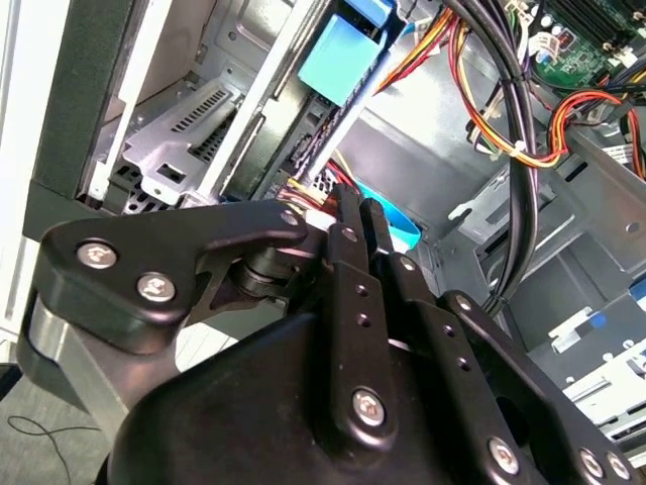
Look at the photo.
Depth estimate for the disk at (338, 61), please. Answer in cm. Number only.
14.6
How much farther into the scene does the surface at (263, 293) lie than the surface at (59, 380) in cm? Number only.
3.3
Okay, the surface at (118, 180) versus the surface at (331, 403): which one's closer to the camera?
surface at (331, 403)
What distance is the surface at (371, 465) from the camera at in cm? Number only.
6.2
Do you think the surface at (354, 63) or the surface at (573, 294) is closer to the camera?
surface at (354, 63)
